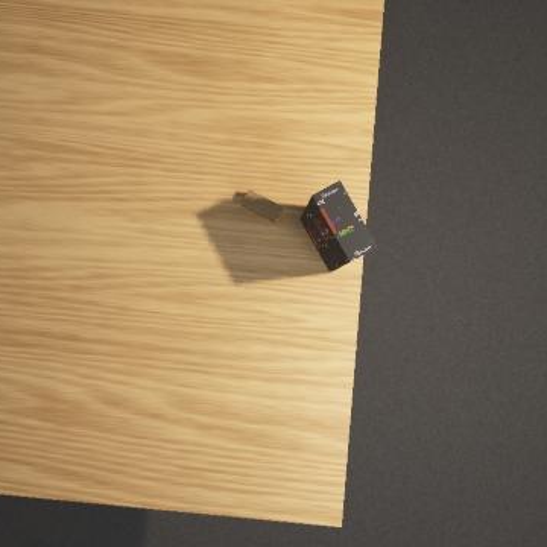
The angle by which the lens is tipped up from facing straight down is 5 degrees.
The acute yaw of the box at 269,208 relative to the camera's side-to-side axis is 27 degrees.
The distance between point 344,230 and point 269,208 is 174 millimetres.
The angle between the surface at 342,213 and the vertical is 90 degrees.
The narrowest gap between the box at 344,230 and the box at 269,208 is 31 millimetres.
